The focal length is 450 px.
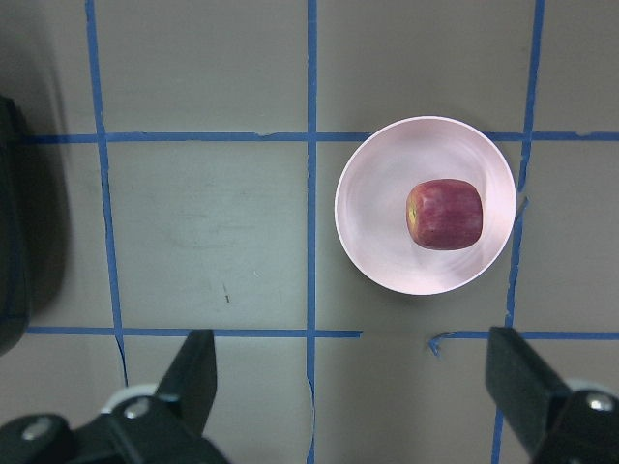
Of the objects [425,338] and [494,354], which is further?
[425,338]

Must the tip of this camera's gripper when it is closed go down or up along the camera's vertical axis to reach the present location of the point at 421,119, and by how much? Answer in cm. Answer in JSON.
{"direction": "up", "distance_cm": 15.4}

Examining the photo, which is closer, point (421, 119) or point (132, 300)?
point (421, 119)

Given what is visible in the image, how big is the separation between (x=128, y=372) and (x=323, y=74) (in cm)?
43.2

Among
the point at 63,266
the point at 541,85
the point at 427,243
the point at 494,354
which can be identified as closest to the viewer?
the point at 494,354

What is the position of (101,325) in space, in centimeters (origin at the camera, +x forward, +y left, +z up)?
(55.5, 26.6, -11.7)

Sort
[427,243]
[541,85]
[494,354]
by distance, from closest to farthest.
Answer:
[494,354]
[427,243]
[541,85]

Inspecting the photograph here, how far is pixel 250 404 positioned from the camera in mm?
573

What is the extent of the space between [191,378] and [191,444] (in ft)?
0.124

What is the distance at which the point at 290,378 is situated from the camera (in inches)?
22.21

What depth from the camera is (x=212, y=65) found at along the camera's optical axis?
49.1 centimetres

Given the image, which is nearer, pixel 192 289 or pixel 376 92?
pixel 376 92

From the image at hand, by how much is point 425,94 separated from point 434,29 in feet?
0.218

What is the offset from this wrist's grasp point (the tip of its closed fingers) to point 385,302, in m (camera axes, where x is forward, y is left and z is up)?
(0.382, -0.070, -0.047)

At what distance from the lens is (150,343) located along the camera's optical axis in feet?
1.832

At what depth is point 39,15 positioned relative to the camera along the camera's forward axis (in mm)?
484

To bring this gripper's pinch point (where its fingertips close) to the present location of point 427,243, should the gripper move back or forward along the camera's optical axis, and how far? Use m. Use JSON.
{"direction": "forward", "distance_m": 0.298}

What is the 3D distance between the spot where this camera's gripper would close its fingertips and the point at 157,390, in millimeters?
70

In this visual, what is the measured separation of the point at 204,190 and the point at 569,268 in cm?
43.3

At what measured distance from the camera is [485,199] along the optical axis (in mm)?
506

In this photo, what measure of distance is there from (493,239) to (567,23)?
0.240m

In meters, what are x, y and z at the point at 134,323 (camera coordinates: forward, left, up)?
(0.553, 0.223, -0.114)

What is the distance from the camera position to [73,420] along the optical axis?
1.913 feet

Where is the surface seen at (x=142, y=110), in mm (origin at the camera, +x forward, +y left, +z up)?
(502, 194, 133)

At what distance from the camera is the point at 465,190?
0.447 m

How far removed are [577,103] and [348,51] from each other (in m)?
0.256

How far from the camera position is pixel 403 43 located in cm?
48.2
